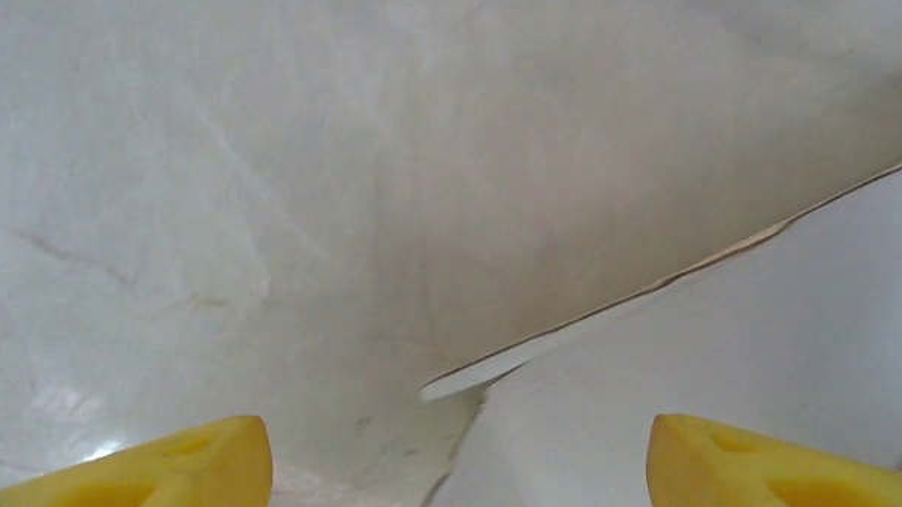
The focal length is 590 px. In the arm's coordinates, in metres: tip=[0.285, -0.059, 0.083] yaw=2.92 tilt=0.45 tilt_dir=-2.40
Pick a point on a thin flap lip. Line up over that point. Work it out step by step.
Thin flap lip: at (612, 305)
Going straight down, the gripper lands at: (389, 337)
Gap right in the picture ≈ 0.066 m
Gap up in the picture ≈ 0.005 m
Picture right, in the arm's axes = (cos(yaw), sin(yaw)) = (cos(2.92), sin(2.92)) = (-0.976, 0.220)
Picture up, in the arm's axes = (-sin(yaw), cos(yaw)) = (-0.220, -0.976)
Move = gap right × picture right + gap up × picture up = 0.066 × (-0.976, 0.220) + 0.005 × (-0.220, -0.976) = (-0.066, 0.010) m
New position = tip + move = (0.285, -0.059) + (-0.066, 0.010) = (0.219, -0.049) m
Length of the move = √((-0.066)² + 0.010²) = 0.067 m
Lined up before moving (within 0.02 m)? 0.067 ≥ 0.02, so no
